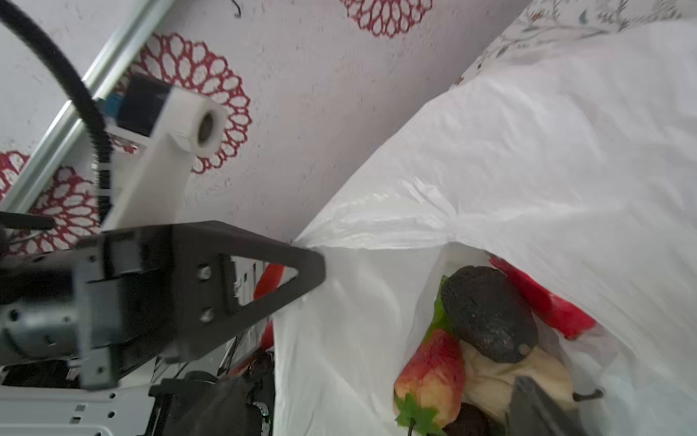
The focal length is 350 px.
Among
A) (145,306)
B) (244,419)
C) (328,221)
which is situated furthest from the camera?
(328,221)

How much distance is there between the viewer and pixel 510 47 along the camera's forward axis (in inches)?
19.03

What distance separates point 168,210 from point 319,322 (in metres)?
0.109

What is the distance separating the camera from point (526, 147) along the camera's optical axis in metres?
0.144

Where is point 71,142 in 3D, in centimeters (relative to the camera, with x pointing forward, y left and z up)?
(51.8, 38.3, 10.0)

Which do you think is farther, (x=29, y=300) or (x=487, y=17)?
(x=487, y=17)

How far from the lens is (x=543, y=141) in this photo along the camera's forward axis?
13.9 cm

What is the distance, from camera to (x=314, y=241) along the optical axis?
0.689 feet

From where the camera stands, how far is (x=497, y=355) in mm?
241

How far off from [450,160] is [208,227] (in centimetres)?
13.0

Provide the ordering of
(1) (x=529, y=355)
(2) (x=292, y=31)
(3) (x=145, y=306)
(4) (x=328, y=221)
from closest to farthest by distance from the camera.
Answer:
(3) (x=145, y=306), (4) (x=328, y=221), (1) (x=529, y=355), (2) (x=292, y=31)

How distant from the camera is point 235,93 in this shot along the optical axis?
1.811ft

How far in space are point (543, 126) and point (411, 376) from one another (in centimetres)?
18.8

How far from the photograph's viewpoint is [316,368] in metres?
0.214

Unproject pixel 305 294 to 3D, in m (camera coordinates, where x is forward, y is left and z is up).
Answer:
(0.208, 0.024, -0.041)

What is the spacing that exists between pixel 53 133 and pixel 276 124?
29.5cm

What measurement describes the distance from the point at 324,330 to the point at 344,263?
0.131 feet

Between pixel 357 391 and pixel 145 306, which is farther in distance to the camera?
pixel 357 391

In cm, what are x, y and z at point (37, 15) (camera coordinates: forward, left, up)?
(44.7, 37.5, 23.2)

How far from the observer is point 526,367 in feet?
0.812

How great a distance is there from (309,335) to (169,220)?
10.5 cm

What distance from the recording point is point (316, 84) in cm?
57.0

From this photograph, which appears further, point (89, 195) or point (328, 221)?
point (89, 195)
